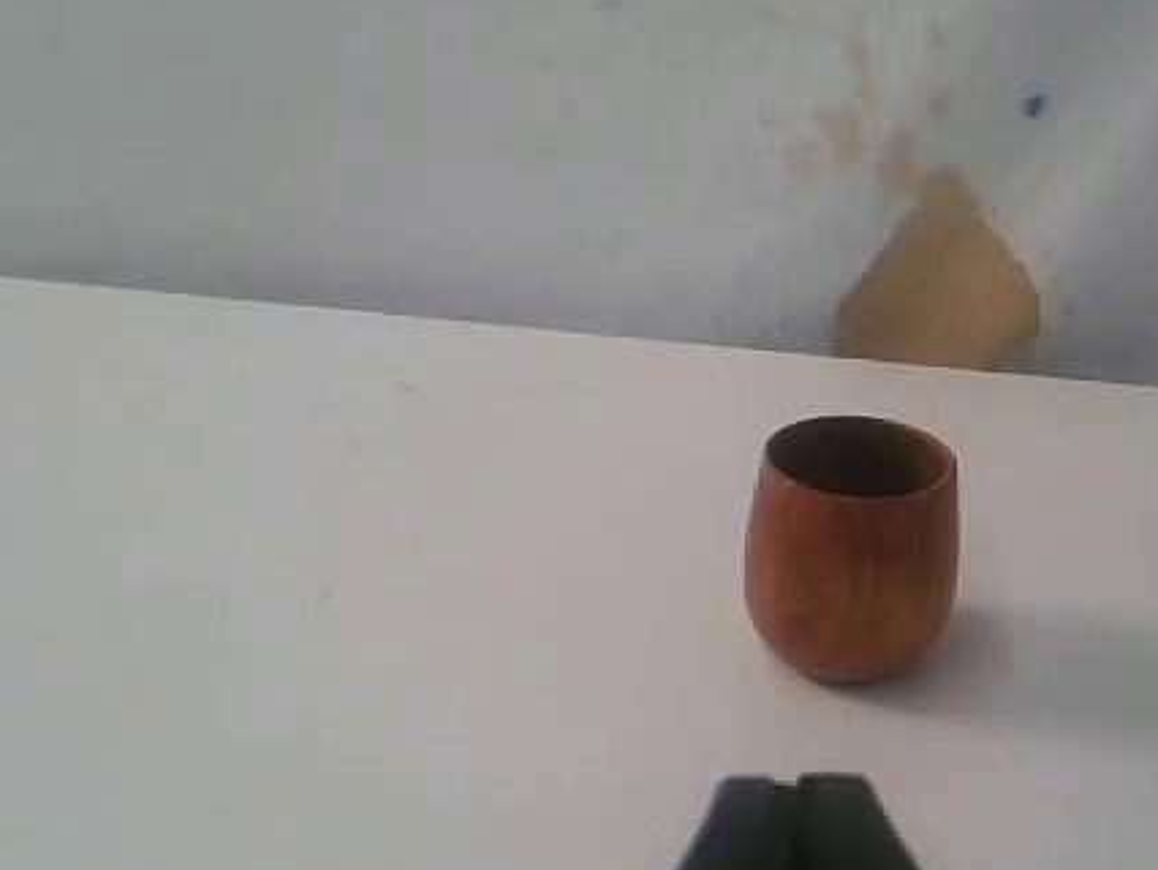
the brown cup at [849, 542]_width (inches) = 3
